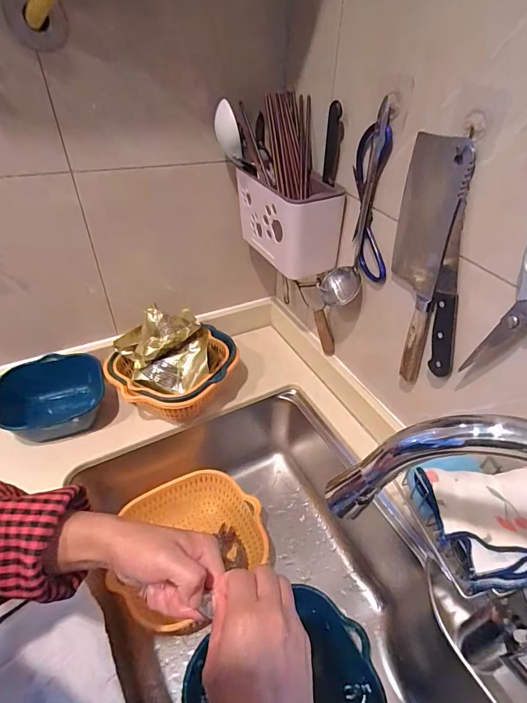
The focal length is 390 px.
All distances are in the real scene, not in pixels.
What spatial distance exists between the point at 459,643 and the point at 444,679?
0.145 metres

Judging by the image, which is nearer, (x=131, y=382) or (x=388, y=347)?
(x=131, y=382)

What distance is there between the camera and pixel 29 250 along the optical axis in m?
0.618

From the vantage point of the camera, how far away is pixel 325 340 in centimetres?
71.3

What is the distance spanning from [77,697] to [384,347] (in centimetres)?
70.4

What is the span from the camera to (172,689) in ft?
1.896

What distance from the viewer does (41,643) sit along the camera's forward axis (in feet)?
1.463

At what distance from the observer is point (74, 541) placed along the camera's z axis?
33.5cm

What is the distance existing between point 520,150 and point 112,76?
528mm

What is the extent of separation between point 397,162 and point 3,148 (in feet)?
1.645

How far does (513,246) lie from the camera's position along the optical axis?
14.90 inches

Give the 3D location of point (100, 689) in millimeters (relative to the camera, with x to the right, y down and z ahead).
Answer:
(-163, 347, 416)

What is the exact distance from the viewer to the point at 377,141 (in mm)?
490

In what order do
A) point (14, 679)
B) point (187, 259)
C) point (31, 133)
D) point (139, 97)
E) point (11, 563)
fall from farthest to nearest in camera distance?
1. point (187, 259)
2. point (139, 97)
3. point (31, 133)
4. point (14, 679)
5. point (11, 563)

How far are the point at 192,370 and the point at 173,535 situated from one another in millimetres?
367

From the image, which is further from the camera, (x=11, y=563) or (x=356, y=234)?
(x=356, y=234)

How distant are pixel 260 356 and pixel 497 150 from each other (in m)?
0.583

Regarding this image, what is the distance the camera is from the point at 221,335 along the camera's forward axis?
74.0 cm

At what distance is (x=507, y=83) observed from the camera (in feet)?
1.103

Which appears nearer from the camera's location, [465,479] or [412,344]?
[465,479]

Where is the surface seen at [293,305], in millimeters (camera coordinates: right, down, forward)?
(75, -98, 831)

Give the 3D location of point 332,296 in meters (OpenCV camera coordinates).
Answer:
(0.116, -0.088, 0.607)

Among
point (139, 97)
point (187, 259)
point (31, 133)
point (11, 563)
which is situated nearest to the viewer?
point (11, 563)
